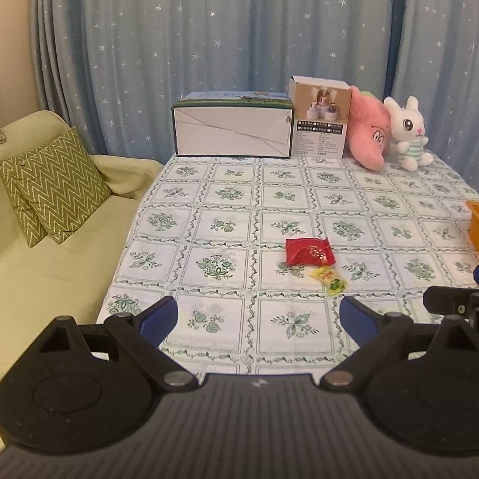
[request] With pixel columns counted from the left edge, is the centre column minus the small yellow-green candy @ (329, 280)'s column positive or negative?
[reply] negative
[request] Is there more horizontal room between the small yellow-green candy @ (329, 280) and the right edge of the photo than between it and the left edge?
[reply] no
